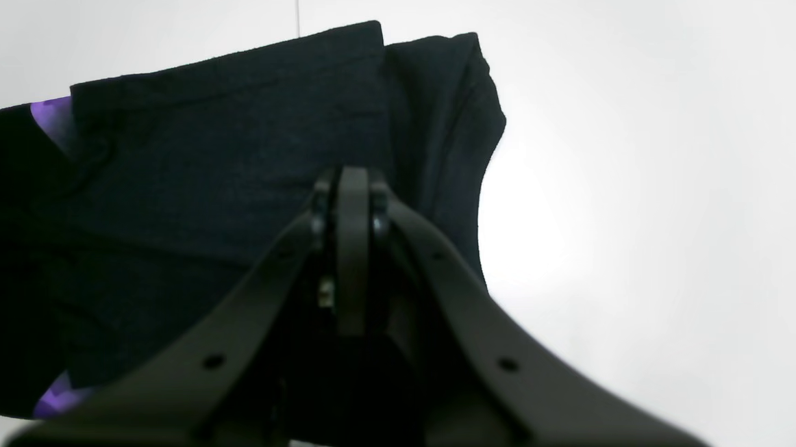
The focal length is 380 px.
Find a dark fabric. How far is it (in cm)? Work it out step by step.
Position in the image: (213, 134)
Endpoints: (28, 251), (503, 117)
Size in the image = √((503 - 28)² + (251 - 117)²) = 494 px
True size ≈ 28.3 cm
Distance = focal length × true size / size in the image = 380 × 28.3 / 494 = 21.8 cm
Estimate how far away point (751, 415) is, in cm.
16.2
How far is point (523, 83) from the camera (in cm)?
19.5
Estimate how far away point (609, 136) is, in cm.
18.5
